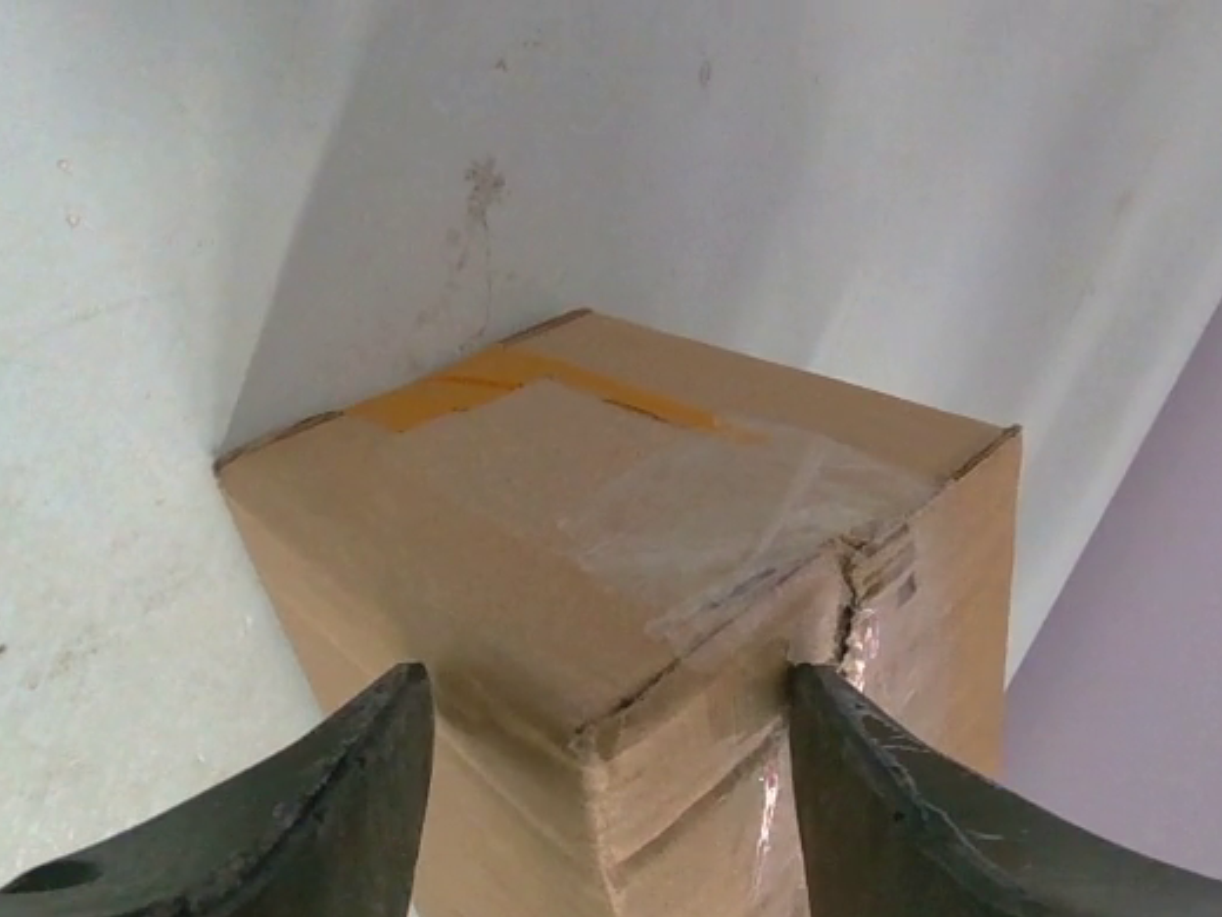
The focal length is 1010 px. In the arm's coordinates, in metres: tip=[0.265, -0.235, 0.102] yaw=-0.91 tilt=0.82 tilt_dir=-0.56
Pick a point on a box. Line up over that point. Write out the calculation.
Box: at (628, 518)
Where the gripper would land: (608, 686)
Error right in the image: about 0.019 m
Error up in the image: about 0.013 m
Image right, in the arm's axes = (cos(yaw), sin(yaw)) = (cos(-0.91), sin(-0.91)) = (0.614, -0.790)
Image up, in the arm's axes = (-sin(yaw), cos(yaw)) = (0.790, 0.614)
Move = error right * image right + error up * image up = 0.019 * (0.614, -0.790) + 0.013 * (0.790, 0.614) = (0.022, -0.007) m
New position = tip + move = (0.265, -0.235) + (0.022, -0.007) = (0.287, -0.242) m
Distance to move = sqrt(0.022^2 + (-0.007)^2) = 0.023 m
Lined up to begin with (within 0.02 m)? 0.023 >= 0.02, so no
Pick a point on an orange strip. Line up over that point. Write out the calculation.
Orange strip: at (497, 370)
Where the gripper would land: (608, 686)
Error right in the image: about 0.047 m (measured in the arm's xy plane; from this camera angle, the point appears left of the landing spot)
Error up in the image: about 0.008 m
Image right, in the arm's axes = (cos(yaw), sin(yaw)) = (cos(-0.91), sin(-0.91)) = (0.614, -0.790)
Image up, in the arm's axes = (-sin(yaw), cos(yaw)) = (0.790, 0.614)
Move = error right * image right + error up * image up = 0.047 * (0.614, -0.790) + 0.008 * (0.790, 0.614) = (0.035, -0.032) m
New position = tip + move = (0.265, -0.235) + (0.035, -0.032) = (0.300, -0.267) m
Distance to move = sqrt(0.035^2 + (-0.032)^2) = 0.047 m
Lined up to begin with (within 0.02 m)? 0.047 >= 0.02, so no
